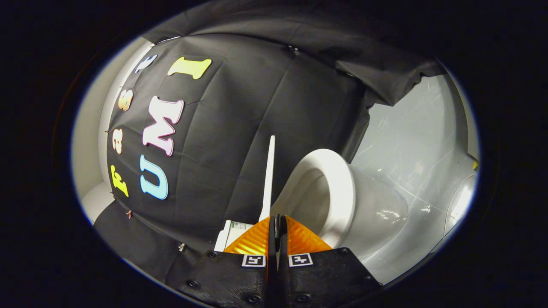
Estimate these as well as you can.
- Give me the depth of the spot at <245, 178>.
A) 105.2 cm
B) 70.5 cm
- B) 70.5 cm
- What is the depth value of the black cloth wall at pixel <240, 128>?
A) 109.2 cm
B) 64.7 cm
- B) 64.7 cm
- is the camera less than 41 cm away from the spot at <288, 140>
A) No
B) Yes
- A) No
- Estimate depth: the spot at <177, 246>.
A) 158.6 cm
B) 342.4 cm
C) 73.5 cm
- C) 73.5 cm
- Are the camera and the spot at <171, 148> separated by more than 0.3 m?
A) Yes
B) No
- A) Yes
